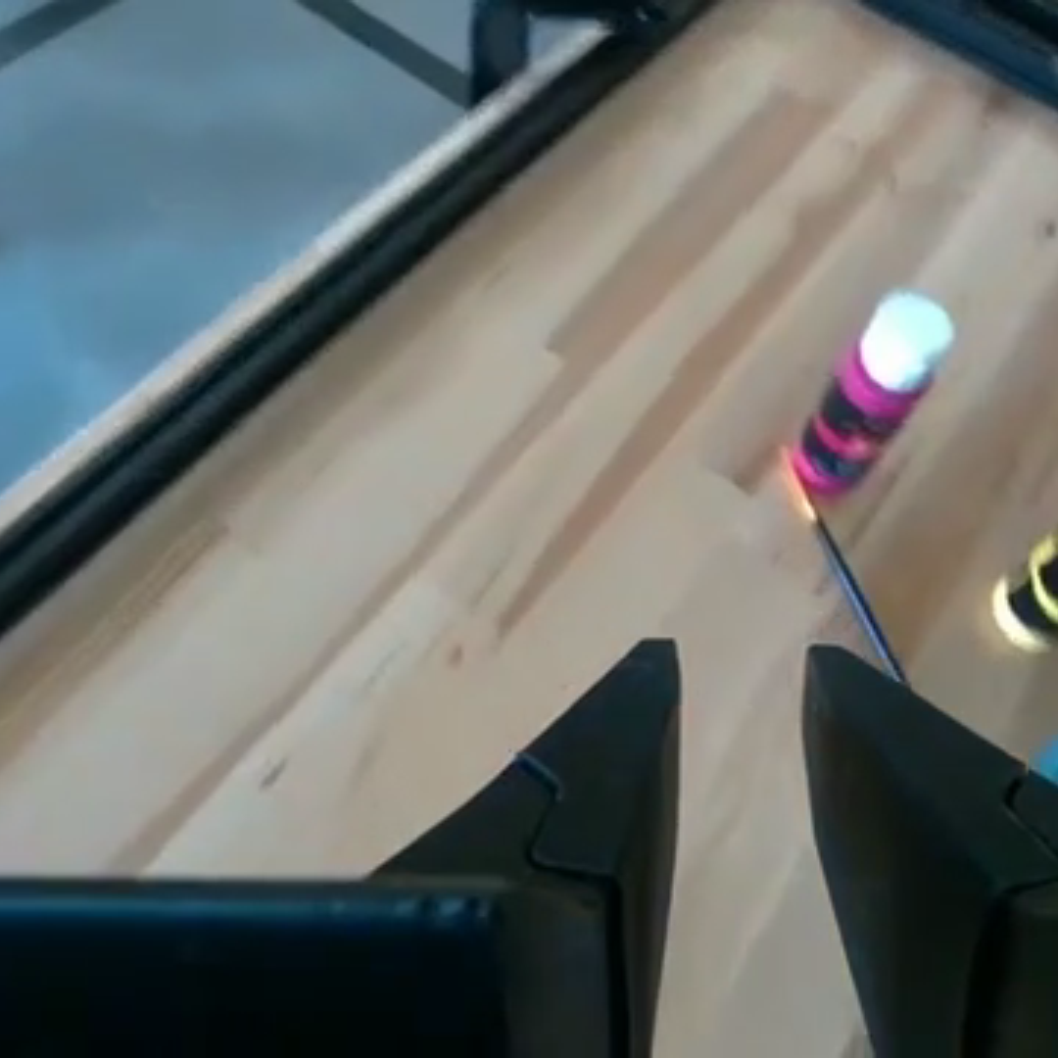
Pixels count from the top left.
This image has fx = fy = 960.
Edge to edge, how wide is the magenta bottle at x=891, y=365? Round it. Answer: About 3 cm.
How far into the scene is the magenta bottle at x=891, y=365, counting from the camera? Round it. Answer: About 33 cm.
